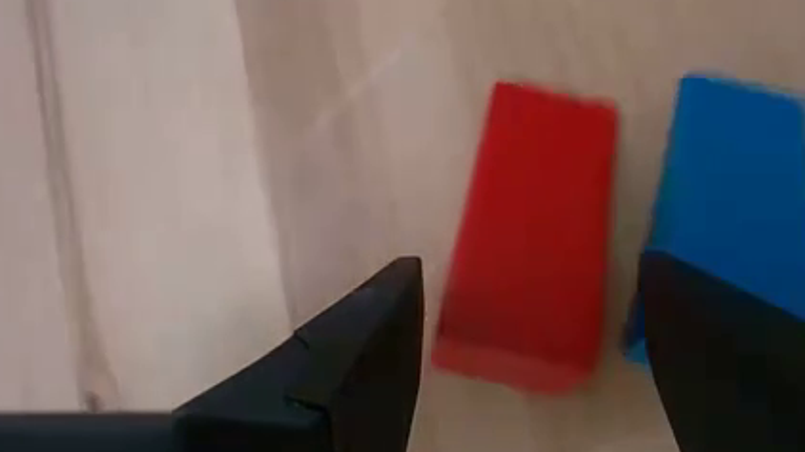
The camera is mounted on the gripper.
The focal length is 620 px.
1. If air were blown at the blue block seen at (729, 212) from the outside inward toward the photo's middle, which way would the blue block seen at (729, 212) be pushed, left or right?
Left
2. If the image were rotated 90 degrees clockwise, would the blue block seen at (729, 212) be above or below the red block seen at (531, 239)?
Below
